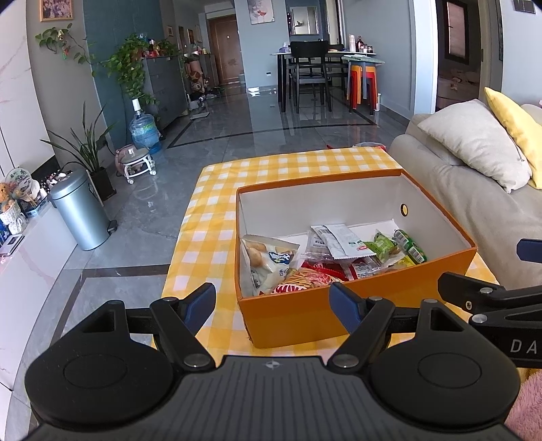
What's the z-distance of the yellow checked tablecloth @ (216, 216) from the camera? About 534 millimetres from the camera.
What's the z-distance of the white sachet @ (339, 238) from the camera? About 381 millimetres from the camera.
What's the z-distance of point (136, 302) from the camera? About 859 millimetres from the camera.
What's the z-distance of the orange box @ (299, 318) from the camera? About 253 millimetres from the camera.
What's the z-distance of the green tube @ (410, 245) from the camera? About 373 millimetres from the camera.
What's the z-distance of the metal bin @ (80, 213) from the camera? About 1033 millimetres from the camera.
